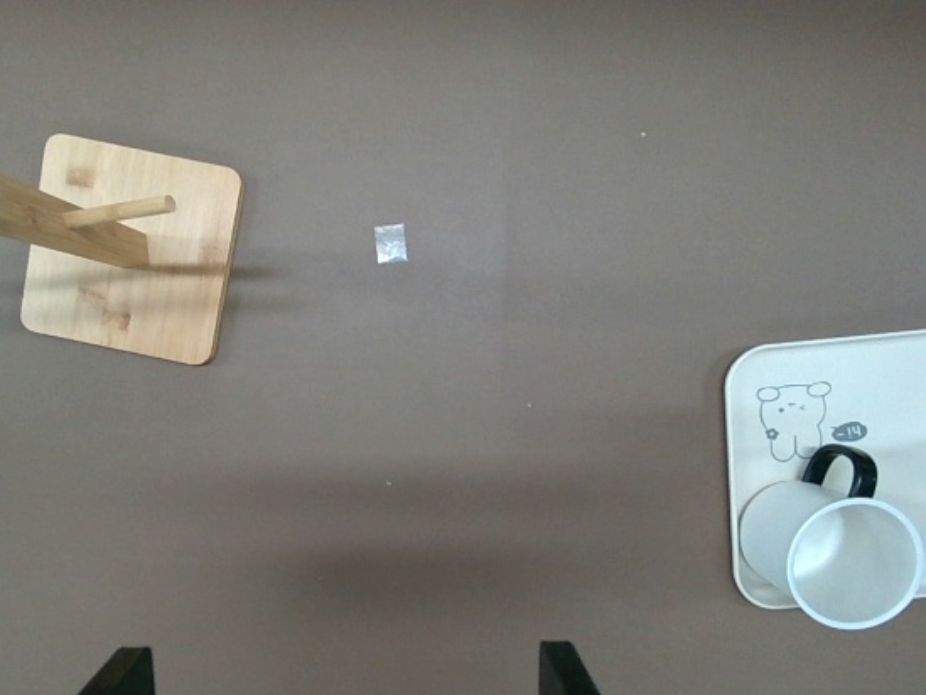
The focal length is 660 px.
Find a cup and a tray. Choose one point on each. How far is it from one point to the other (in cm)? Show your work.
Cup: pixel (842, 552), depth ≈ 52.8 cm
Tray: pixel (856, 388), depth ≈ 52.3 cm
Difference in the image plane ≈ 13.4 cm
Depth difference = 52.8 - 52.3 = 0.5 cm
Distance = √(difference in the image plane² + depth difference²) = √(13.4² + 0.5²) = 13.4 cm
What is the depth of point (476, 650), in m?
0.55
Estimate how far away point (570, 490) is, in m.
0.54
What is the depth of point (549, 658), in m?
0.14
